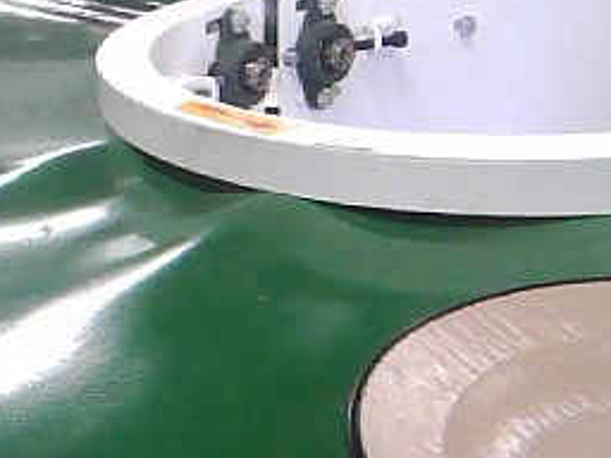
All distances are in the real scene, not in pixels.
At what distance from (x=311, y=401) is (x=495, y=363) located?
79mm

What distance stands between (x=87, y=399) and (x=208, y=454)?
6.3cm

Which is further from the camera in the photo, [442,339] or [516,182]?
[516,182]

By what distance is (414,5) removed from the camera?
115.4 centimetres

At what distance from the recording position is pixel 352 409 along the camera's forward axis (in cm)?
37.3

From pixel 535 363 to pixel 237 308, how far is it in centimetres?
15.9

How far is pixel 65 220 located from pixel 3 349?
0.15 m

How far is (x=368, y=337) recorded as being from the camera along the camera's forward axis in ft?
1.69

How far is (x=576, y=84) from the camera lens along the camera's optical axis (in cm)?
117.1

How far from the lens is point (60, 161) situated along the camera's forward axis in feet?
2.44

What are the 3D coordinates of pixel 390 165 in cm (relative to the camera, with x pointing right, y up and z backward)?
(4.4, 3.2, -63.4)

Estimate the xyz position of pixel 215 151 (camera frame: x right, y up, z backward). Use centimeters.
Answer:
(-5.1, 4.4, -68.3)

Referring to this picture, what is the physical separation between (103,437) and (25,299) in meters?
0.13

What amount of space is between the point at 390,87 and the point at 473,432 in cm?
79.7

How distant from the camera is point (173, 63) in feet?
3.12

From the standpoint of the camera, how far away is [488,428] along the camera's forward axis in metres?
0.40

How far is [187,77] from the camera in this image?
3.182ft

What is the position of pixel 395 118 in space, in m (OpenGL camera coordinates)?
(0.085, 0.106, -1.178)

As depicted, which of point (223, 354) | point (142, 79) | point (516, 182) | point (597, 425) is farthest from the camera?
point (142, 79)

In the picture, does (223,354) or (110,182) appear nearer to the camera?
(223,354)

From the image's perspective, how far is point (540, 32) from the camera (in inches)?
46.09

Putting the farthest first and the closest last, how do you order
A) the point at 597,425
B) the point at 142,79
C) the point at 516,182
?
the point at 142,79
the point at 516,182
the point at 597,425
